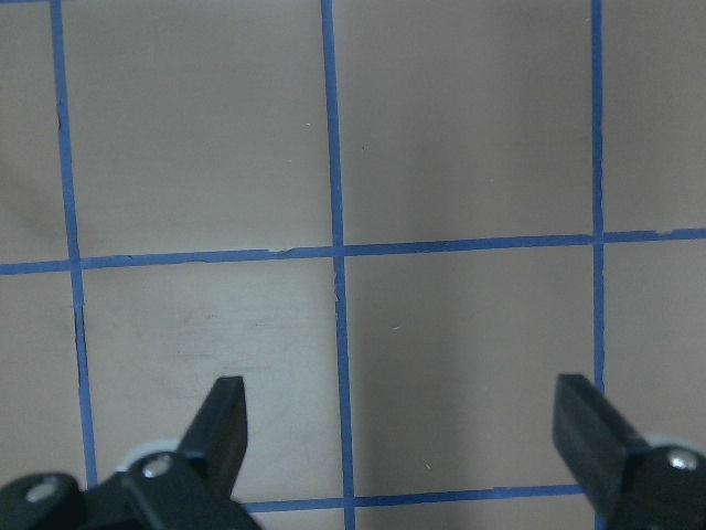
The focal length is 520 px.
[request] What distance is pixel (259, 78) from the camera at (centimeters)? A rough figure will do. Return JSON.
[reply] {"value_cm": 46}
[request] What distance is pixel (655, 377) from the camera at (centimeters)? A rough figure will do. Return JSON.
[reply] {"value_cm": 48}
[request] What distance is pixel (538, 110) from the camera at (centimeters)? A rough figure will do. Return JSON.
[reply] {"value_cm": 47}
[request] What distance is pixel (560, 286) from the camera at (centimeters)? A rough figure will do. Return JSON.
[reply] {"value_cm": 48}
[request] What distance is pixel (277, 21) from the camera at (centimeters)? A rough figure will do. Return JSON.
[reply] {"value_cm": 46}
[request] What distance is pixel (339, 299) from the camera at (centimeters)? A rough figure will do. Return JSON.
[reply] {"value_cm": 48}
